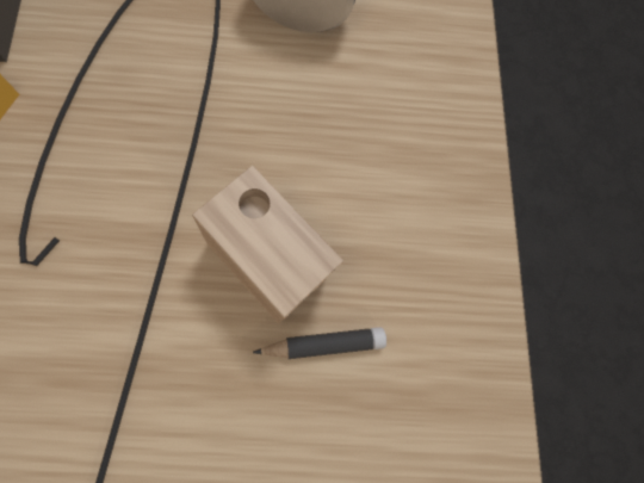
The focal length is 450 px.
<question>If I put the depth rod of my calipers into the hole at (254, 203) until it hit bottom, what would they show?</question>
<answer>1.4 centimetres</answer>
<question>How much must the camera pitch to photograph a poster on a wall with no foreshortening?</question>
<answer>75 degrees</answer>
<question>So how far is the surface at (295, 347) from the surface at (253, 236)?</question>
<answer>8.7 centimetres</answer>
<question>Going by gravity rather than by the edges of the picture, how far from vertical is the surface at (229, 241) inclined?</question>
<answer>90 degrees</answer>
